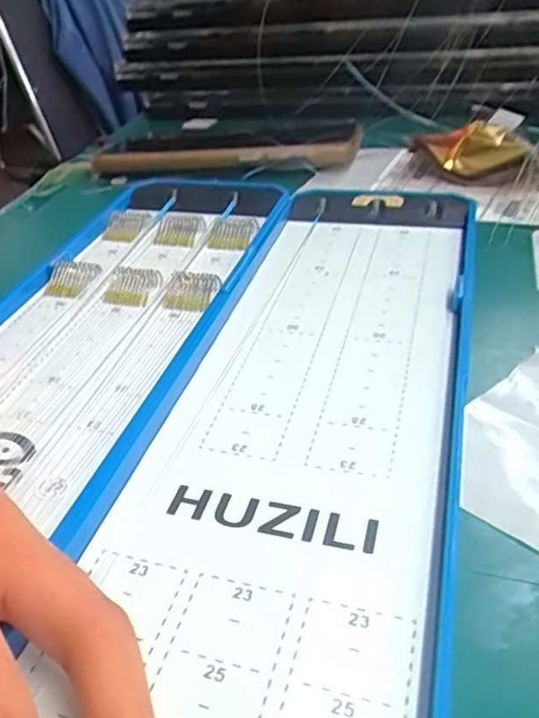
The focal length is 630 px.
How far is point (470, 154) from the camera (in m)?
0.330
